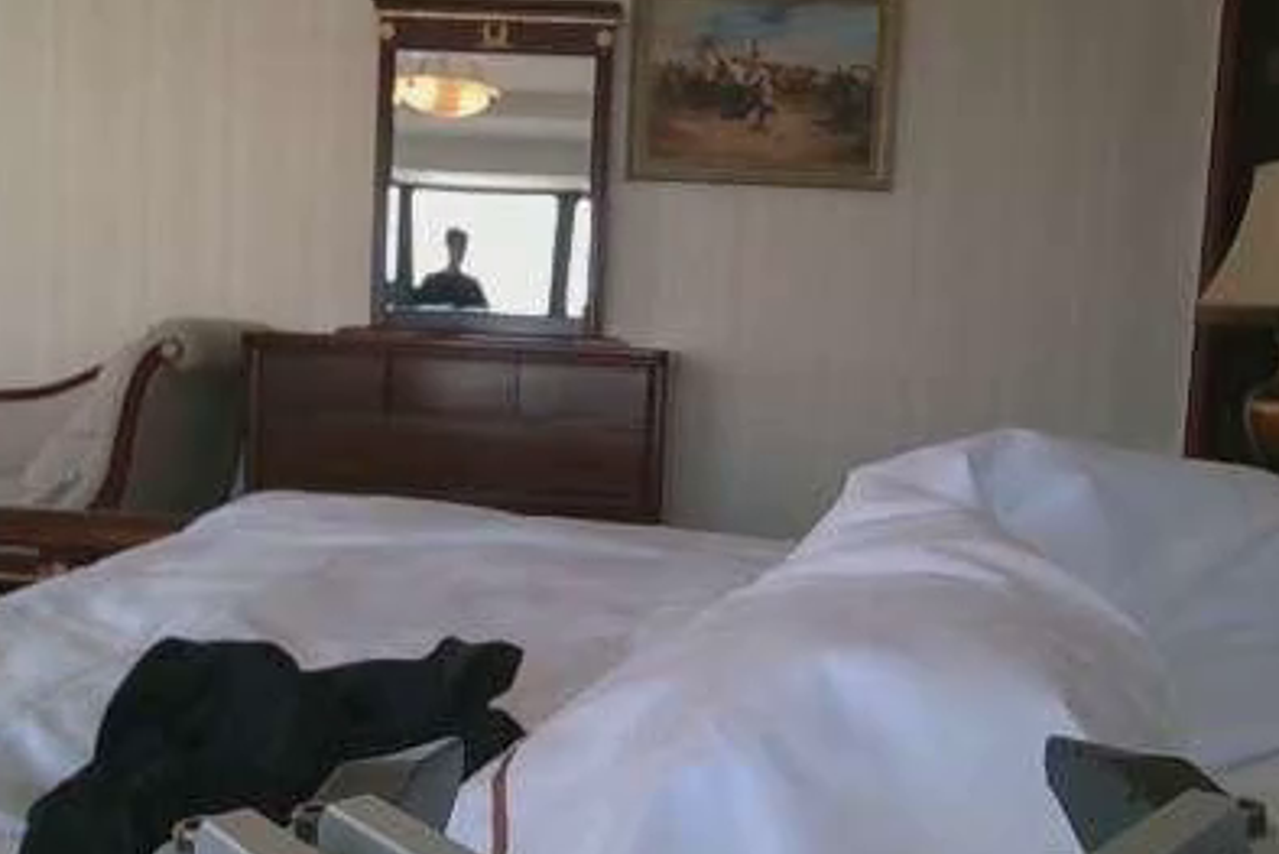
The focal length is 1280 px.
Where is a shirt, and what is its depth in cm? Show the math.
Pixel: (245, 741)
Endpoints: (35, 802), (516, 644)
Span in the image = sqrt((516 - 35)^2 + (802 - 644)^2) = 506 px
Real span: about 28.0 cm
Distance = focal length * real span / span in the image = 1280 * 28.0 / 506 = 70.8 cm
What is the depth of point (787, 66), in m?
3.74
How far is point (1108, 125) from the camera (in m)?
3.73
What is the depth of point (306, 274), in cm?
385.8
